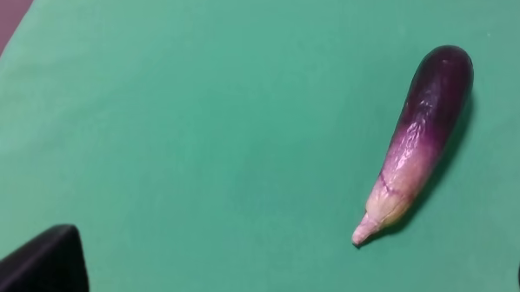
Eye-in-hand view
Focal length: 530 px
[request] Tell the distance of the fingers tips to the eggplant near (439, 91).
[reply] ~27.3 cm
